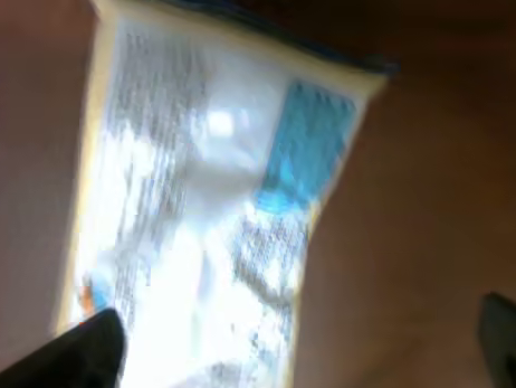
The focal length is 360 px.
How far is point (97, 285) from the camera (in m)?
0.19
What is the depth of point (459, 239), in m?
0.23
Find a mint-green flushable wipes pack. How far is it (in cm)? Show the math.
Location: (225, 105)
Endpoints: (77, 190), (315, 219)
Apparent size = sqrt((315 - 77)**2 + (219 - 190)**2) = 240 px
Actual size ~ 12.4 cm
Depth = focal length * actual size / apparent size = 360 * 12.4 / 240 = 18.6 cm
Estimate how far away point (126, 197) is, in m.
0.18
